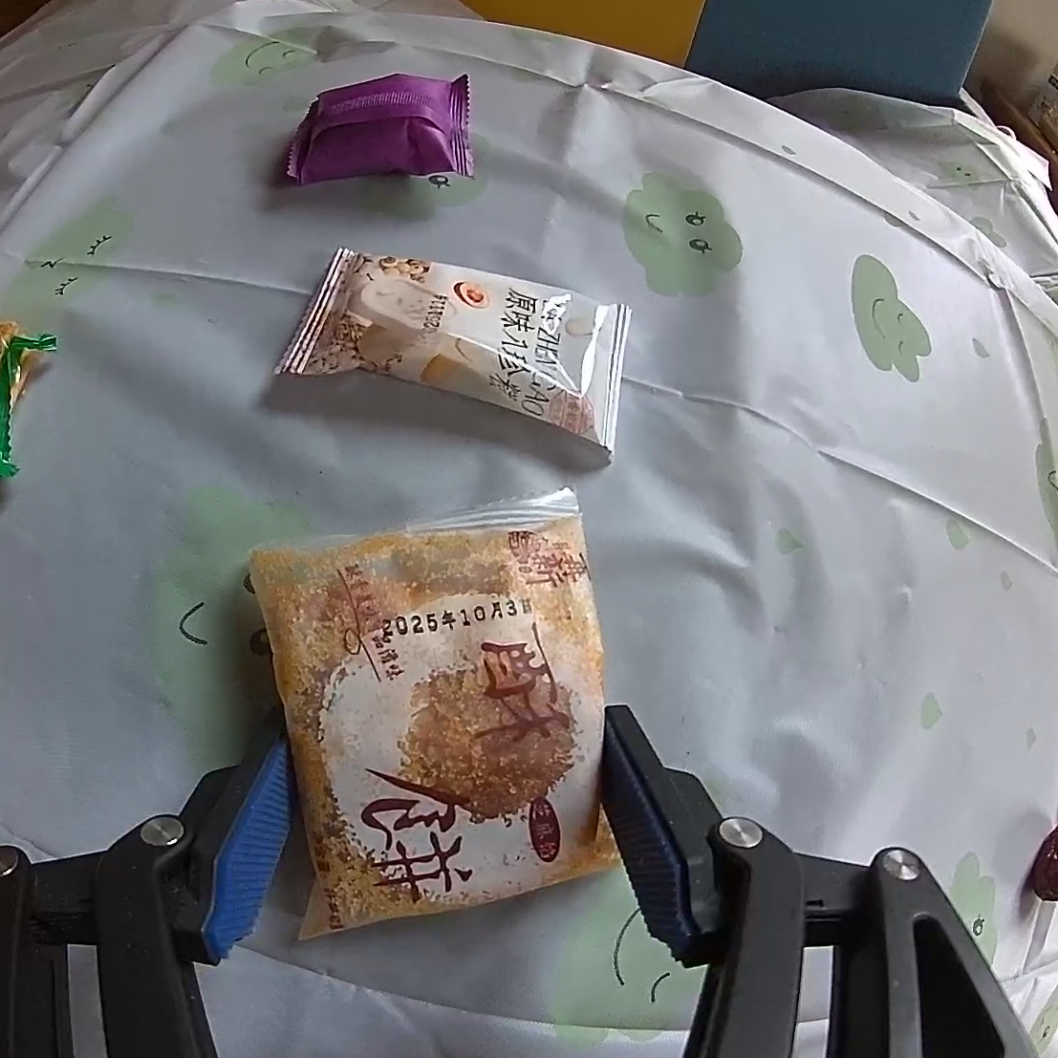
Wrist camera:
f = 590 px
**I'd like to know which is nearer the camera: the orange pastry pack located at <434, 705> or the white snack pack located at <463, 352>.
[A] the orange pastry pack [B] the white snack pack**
[A]

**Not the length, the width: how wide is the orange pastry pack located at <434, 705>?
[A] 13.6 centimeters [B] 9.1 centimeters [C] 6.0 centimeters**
[C]

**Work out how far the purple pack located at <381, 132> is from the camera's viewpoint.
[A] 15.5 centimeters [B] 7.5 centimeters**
[A]

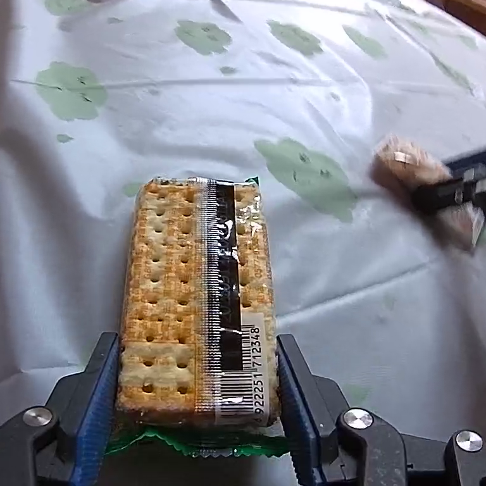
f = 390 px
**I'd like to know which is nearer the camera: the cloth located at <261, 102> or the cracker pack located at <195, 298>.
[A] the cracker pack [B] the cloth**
[A]

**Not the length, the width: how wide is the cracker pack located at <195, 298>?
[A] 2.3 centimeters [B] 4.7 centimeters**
[B]

